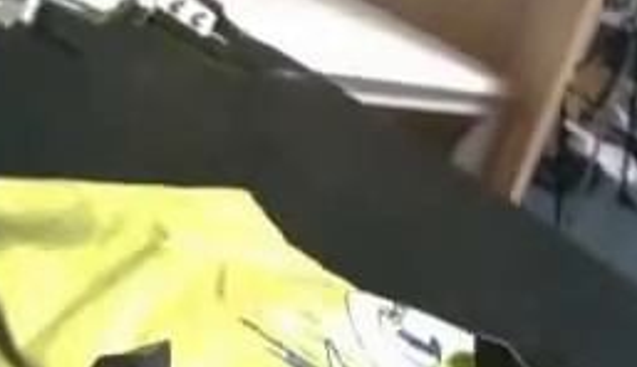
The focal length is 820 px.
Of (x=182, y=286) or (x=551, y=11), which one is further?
(x=551, y=11)

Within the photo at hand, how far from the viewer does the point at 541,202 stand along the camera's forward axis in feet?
11.538

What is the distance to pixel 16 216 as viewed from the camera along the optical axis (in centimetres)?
39.3

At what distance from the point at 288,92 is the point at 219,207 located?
13.03 inches

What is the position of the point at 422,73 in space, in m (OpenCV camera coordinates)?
(0.151, -0.161, 1.200)

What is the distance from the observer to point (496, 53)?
1.673 meters

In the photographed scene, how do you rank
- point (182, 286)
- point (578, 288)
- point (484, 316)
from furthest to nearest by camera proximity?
1. point (578, 288)
2. point (484, 316)
3. point (182, 286)

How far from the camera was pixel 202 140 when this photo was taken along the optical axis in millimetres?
619

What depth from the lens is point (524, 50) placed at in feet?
4.993

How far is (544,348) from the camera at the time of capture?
0.495 metres

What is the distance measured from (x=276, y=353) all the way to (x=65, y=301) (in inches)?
3.71

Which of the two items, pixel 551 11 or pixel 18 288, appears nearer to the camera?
pixel 18 288

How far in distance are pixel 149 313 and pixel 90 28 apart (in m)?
0.499

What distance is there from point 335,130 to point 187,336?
417mm

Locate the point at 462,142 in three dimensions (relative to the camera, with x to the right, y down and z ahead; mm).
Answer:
(242, -70, 1398)

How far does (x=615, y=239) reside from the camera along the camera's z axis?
342.1 cm

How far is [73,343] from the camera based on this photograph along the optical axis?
0.324 m

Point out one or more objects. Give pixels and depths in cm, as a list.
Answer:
- shirt [211, 316]: 37.4 cm
